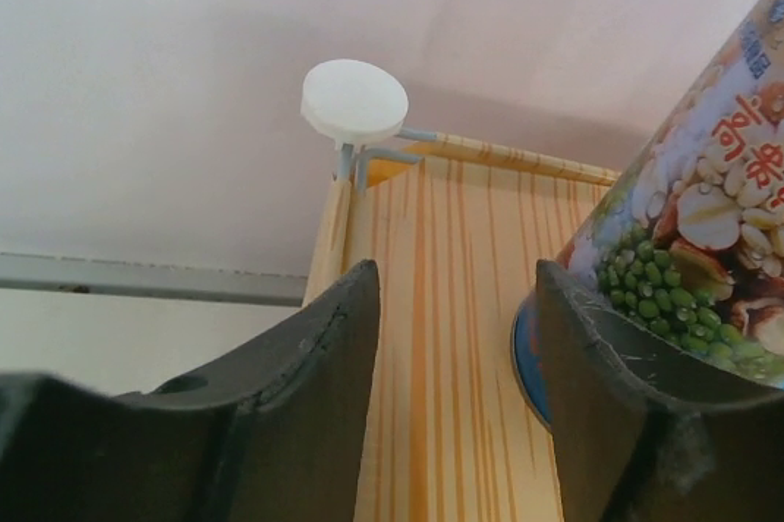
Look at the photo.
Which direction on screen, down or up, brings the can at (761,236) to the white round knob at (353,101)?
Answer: up
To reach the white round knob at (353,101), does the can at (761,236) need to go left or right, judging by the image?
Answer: left
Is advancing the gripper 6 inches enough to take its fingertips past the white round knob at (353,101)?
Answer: yes
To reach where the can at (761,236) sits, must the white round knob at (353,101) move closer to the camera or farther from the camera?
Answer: closer
